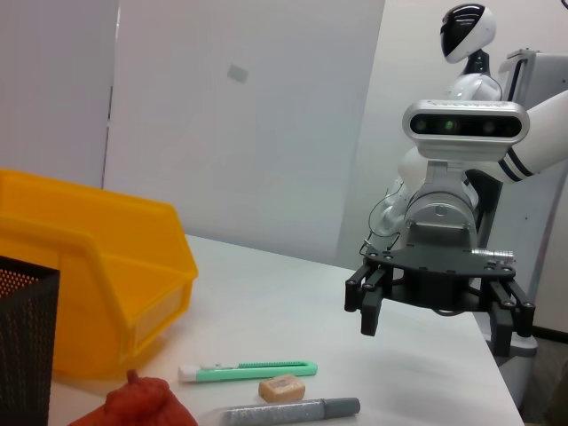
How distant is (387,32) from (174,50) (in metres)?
1.841

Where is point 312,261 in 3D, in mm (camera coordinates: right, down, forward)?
(57, 76, 886)

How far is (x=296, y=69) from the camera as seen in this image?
0.831 metres

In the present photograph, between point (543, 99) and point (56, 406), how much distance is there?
1.903m

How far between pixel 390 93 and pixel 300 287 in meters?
1.998

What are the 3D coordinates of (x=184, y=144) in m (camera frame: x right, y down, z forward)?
(-0.154, -0.117, 0.888)

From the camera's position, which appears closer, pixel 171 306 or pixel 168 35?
pixel 171 306

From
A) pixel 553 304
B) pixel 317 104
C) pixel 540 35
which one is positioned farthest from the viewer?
pixel 553 304

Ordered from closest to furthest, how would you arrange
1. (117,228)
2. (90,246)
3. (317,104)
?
(90,246) < (117,228) < (317,104)

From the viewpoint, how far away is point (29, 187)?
0.529 meters

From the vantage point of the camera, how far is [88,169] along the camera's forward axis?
0.876 meters

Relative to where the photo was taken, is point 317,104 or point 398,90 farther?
point 398,90

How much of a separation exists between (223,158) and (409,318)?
0.396m

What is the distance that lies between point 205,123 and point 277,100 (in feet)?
0.406

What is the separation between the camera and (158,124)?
89.0cm

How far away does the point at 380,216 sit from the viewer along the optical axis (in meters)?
2.048

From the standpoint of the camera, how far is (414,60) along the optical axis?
248.0 cm

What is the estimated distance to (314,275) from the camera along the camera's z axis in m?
0.765

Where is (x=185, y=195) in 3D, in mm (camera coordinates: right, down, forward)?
(-156, -33, 905)

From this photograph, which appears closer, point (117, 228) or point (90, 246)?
point (90, 246)

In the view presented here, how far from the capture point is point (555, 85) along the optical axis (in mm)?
1849

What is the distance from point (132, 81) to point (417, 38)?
6.202 feet

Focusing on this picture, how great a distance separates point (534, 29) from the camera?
2.390 m
